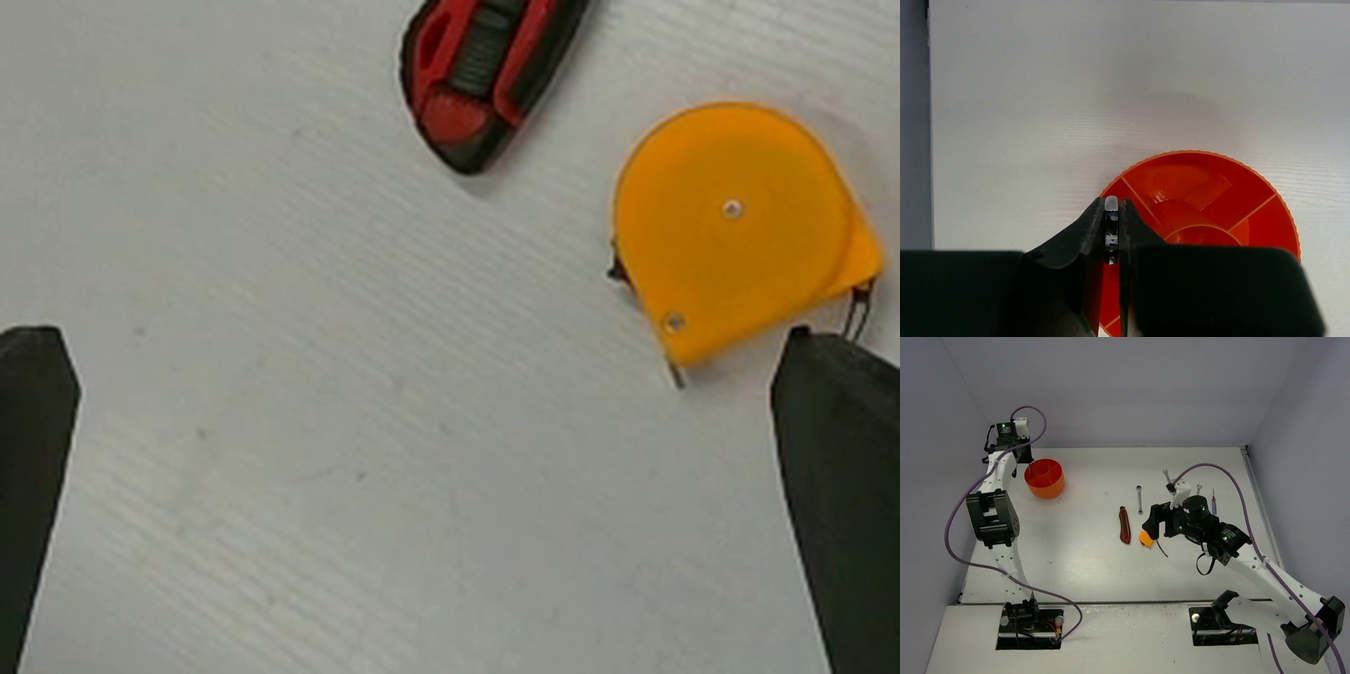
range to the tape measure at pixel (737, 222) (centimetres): 32.0
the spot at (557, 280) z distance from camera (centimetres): 35.2
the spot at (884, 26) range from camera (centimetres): 33.0
